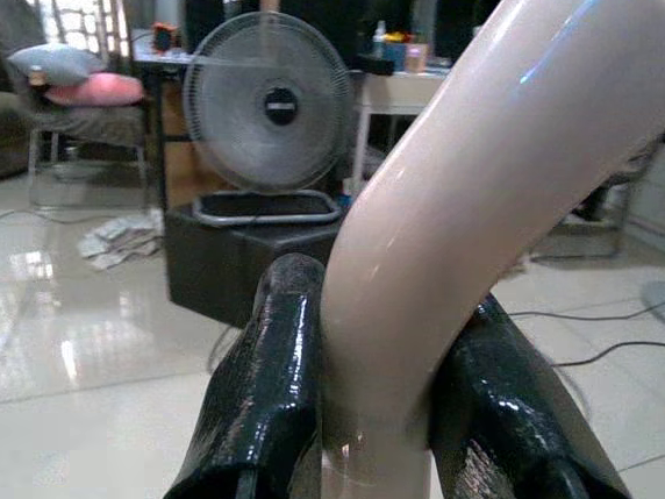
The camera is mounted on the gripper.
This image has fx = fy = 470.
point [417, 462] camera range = 8.2 cm
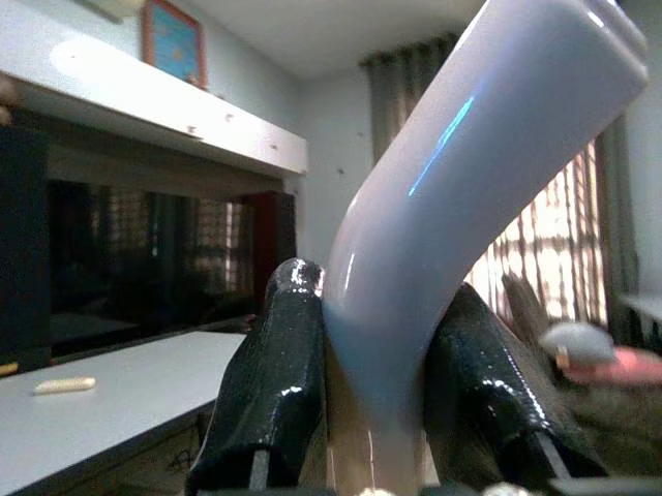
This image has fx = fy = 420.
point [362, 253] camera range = 6.9 cm
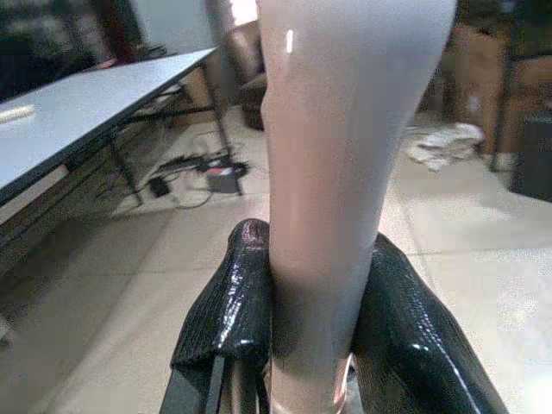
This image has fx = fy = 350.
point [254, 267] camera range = 6.8 cm
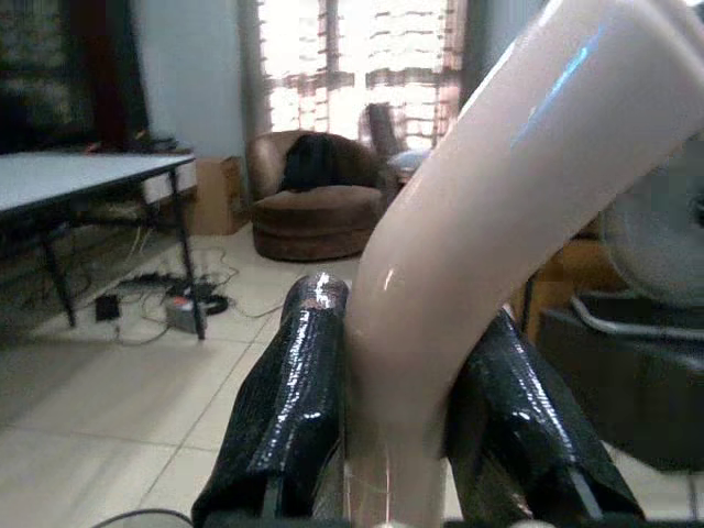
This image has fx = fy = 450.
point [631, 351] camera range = 93.8 cm
